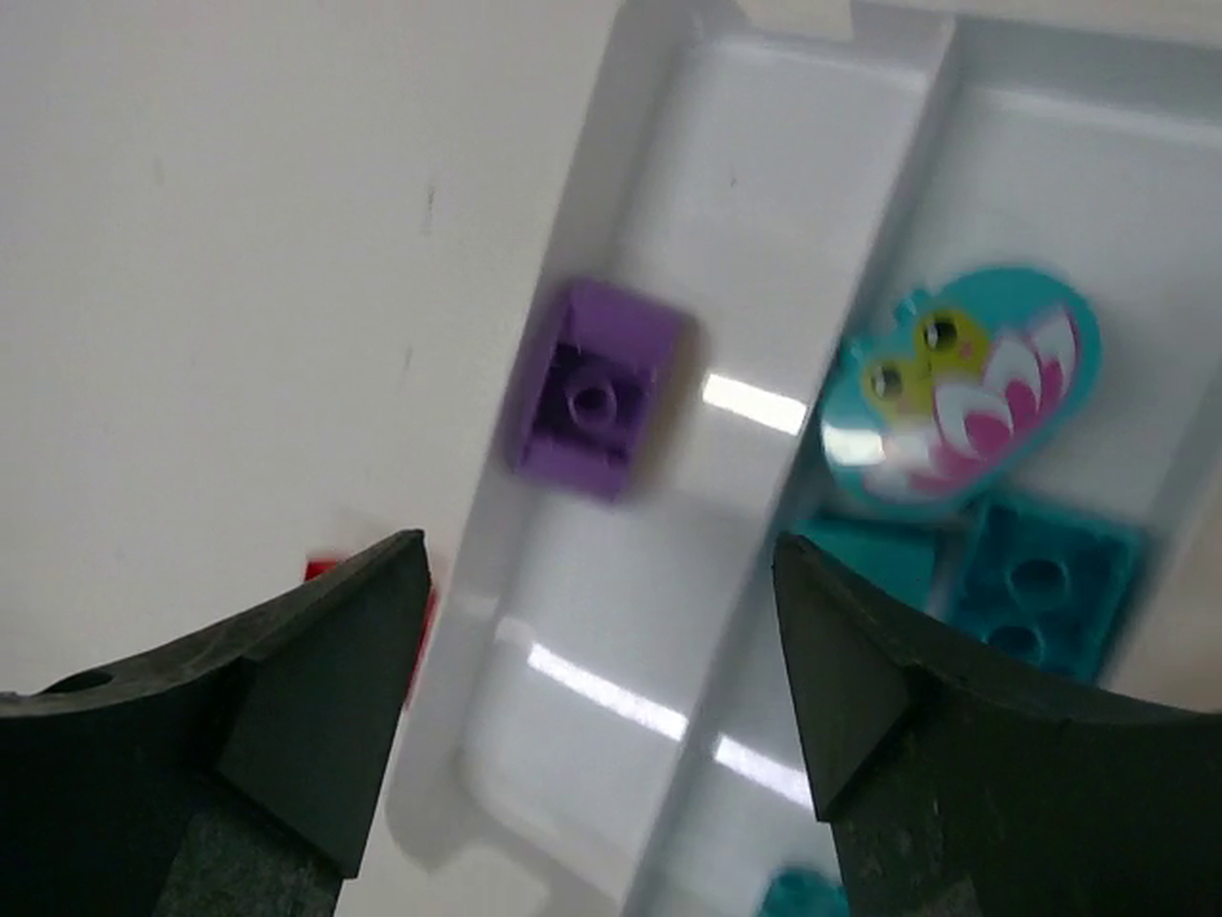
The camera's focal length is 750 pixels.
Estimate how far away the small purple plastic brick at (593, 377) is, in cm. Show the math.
True span ≈ 5.6 cm
Edges: (555, 481), (625, 291)
Apparent span = √((625 - 555)² + (481 - 291)²) = 202 px
Depth = focal length × true span / apparent span = 750 × 5.6 / 202 = 20.8 cm
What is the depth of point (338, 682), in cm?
10.5
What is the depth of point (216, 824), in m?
0.075
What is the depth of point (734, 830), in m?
0.218
